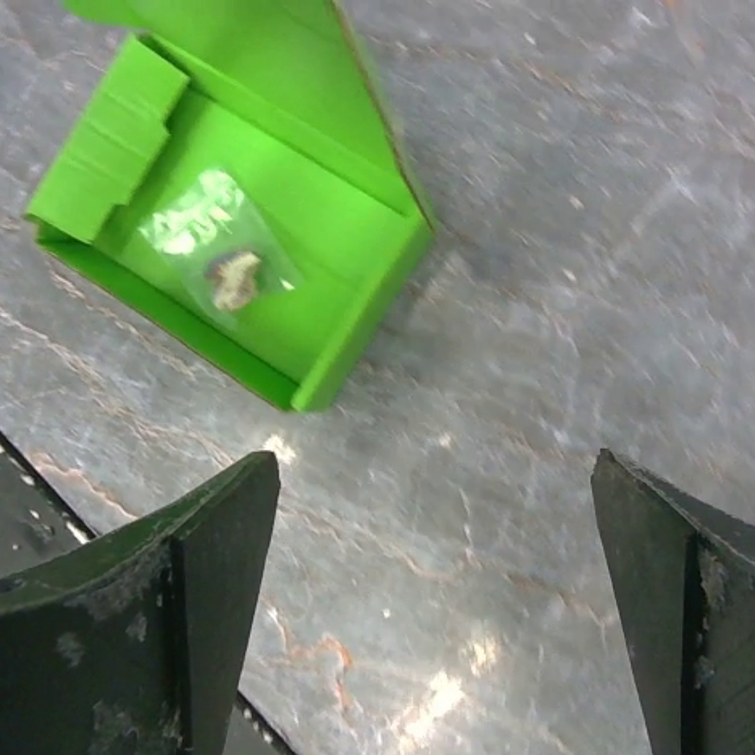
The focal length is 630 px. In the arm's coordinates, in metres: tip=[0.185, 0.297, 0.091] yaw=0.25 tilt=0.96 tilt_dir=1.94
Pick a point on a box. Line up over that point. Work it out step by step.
Box: pixel (257, 89)
Going straight down, the gripper lands at: (469, 454)
Gap right in the image ≈ -0.064 m
Gap up in the image ≈ 0.122 m
Image right, in the arm's axes = (cos(yaw), sin(yaw)) = (cos(0.25), sin(0.25)) = (0.969, 0.247)
Image up, in the arm's axes = (-sin(yaw), cos(yaw)) = (-0.247, 0.969)
Move = gap right · image right + gap up · image up = -0.064 · (0.969, 0.247) + 0.122 · (-0.247, 0.969) = (-0.092, 0.102) m
Goal = tip + move = (0.185, 0.297) + (-0.092, 0.102) = (0.093, 0.399) m
Distance to move = √((-0.092)² + 0.102²) = 0.137 m
Lined up before moving (within 0.02 m)? 0.137 ≥ 0.02, so no
